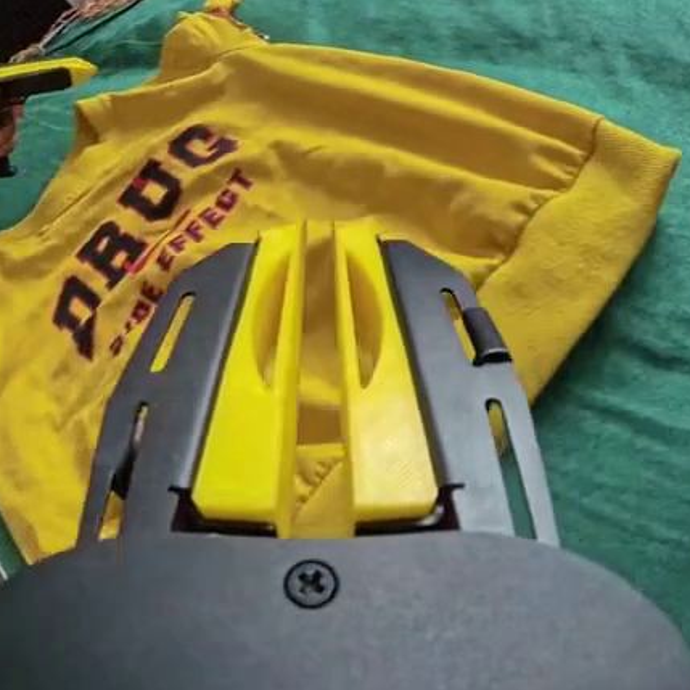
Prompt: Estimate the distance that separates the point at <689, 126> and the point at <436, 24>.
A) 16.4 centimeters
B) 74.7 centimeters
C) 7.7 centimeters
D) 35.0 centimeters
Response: D

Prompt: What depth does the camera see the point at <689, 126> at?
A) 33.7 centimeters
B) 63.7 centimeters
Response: A

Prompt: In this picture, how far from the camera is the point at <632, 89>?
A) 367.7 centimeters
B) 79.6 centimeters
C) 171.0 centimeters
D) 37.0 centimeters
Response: D

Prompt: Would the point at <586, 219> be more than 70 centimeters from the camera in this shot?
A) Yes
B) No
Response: B

